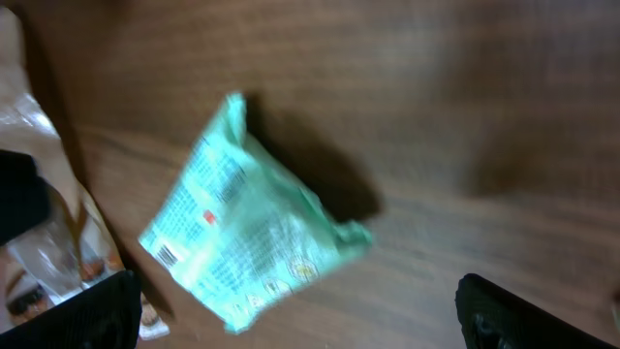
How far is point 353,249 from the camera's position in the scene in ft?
0.401

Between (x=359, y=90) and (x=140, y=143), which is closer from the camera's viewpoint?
(x=359, y=90)

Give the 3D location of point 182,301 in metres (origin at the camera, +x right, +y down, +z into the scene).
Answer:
(-0.089, 0.092, 0.224)

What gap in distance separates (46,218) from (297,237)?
0.308 feet

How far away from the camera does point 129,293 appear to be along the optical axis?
0.089m

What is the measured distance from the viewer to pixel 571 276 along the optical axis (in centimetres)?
11.1

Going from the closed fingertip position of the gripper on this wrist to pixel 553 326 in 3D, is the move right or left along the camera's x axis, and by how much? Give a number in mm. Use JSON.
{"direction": "right", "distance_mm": 50}

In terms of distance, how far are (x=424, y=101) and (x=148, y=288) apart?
9.25 inches

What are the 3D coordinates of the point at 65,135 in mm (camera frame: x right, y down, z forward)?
(-153, -24, 197)

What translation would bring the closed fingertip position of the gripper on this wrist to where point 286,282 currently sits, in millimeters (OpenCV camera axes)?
(-9, 12, 41)

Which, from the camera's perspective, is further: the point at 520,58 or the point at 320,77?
the point at 320,77

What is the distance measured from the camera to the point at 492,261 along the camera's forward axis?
120mm

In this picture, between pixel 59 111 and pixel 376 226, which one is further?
pixel 59 111

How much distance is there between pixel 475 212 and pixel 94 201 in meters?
0.231

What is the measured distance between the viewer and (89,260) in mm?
206

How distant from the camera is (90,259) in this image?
0.676ft

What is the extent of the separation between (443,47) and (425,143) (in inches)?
1.26

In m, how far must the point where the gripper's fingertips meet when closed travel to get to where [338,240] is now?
0.030

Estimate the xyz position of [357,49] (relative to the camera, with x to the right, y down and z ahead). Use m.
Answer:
(0.018, -0.043, 0.108)

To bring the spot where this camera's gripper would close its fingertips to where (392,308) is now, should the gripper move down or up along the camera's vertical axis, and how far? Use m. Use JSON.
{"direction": "down", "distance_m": 0.030}

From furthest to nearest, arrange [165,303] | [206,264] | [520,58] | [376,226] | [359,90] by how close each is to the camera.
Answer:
[165,303] → [206,264] → [376,226] → [359,90] → [520,58]

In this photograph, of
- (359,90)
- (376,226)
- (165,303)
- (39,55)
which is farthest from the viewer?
(165,303)

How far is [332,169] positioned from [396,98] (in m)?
0.039

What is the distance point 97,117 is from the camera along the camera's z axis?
0.178m

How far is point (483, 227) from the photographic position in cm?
11.6

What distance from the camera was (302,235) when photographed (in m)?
0.122

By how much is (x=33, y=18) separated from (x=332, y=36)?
0.551 feet
